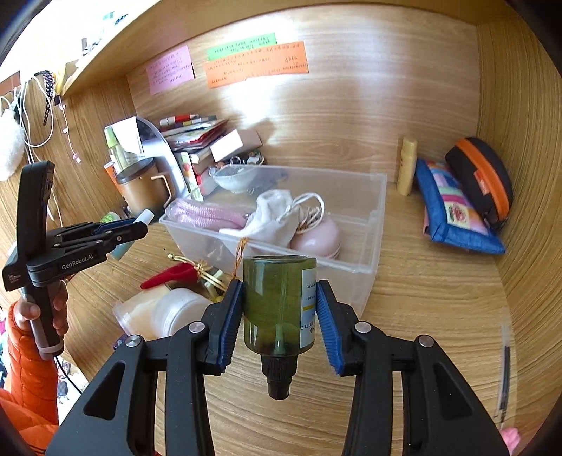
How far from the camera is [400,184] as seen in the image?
1.097 feet

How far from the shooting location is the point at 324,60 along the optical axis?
27.3 cm

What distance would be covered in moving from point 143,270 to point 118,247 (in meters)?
0.09

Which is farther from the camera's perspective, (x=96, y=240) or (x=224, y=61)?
(x=224, y=61)

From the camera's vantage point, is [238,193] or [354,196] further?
[238,193]

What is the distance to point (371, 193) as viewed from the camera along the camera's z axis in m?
0.27

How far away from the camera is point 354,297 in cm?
17.9

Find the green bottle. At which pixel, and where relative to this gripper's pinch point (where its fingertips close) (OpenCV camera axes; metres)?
[278, 305], offset (-0.001, -0.003, -0.034)

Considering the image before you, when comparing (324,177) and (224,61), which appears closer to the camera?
(324,177)

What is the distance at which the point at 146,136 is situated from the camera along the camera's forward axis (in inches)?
12.91

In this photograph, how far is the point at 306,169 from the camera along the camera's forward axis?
0.29 m

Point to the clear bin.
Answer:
(369, 253)

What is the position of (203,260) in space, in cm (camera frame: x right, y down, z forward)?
(-9.8, 3.6, 27.5)

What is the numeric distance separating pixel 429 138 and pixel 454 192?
0.457 feet

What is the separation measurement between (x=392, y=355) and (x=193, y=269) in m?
0.22

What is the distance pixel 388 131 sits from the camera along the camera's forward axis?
319 mm

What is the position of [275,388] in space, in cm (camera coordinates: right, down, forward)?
(-0.1, 8.3, 9.5)

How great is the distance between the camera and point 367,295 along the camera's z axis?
0.545 ft

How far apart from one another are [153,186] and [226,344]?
0.38 m
